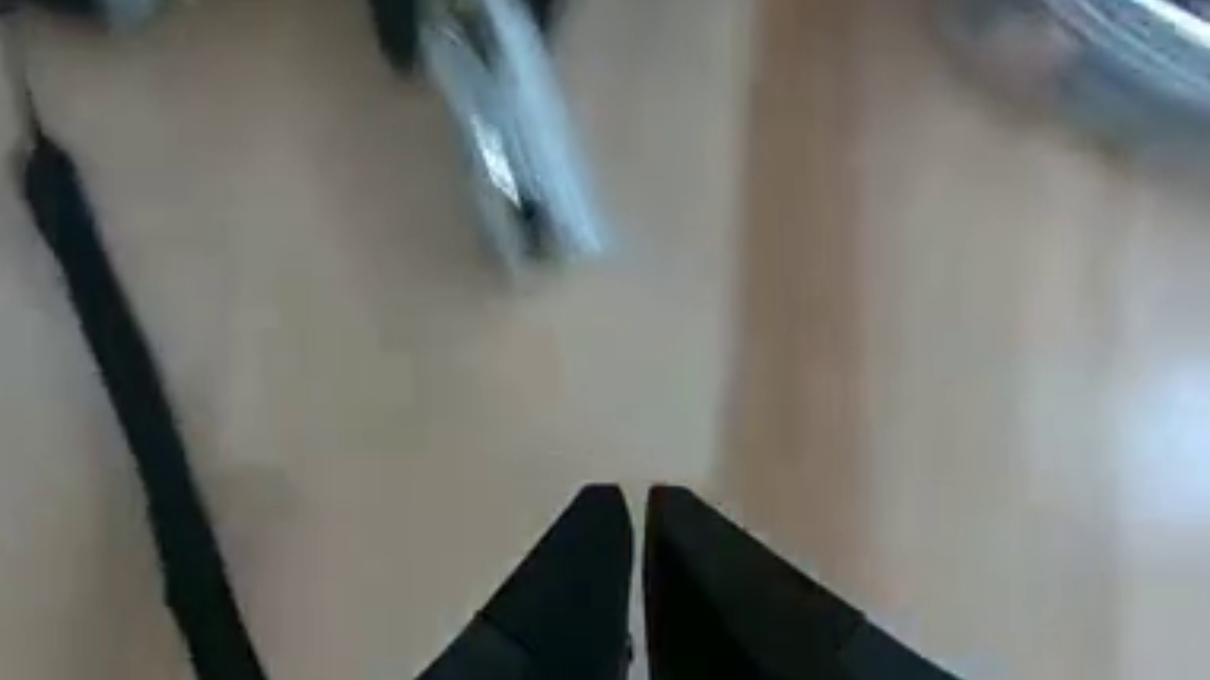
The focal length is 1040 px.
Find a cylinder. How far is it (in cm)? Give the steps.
Pixel: (512, 144)
Opposite edges: (459, 132), (563, 94)
Size in pixels = sqrt((563 - 459)^2 + (132 - 94)^2) = 111 px
Actual size: about 2.0 cm
Distance from the camera = focal length * actual size / size in pixels = 1040 * 2.0 / 111 = 18.7 cm
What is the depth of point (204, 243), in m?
0.182
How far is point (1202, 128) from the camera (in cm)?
21.2
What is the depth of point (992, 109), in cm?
22.2
